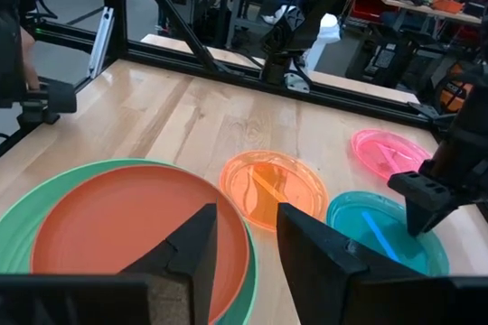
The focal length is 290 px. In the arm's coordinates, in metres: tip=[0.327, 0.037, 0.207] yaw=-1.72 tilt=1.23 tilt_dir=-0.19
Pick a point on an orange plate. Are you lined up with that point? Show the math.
Orange plate: at (265, 179)
Spot straight below the gripper: below the image
Offset right in the image: about 0.089 m
Offset up in the image: about 0.254 m
Image right, in the arm's axes = (cos(yaw), sin(yaw)) = (cos(-1.72), sin(-1.72)) = (-0.149, -0.989)
Image up, in the arm's axes = (-sin(yaw), cos(yaw)) = (0.989, -0.149)
Move = offset right * image right + offset up * image up = 0.089 * (-0.149, -0.989) + 0.254 * (0.989, -0.149) = (0.238, -0.126) m
Goal = tip + move = (0.327, 0.037) + (0.238, -0.126) = (0.565, -0.089) m
Length of the move = sqrt(0.238^2 + (-0.126)^2) = 0.269 m
Lined up (within 0.02 m)? 0.269 >= 0.02, so no
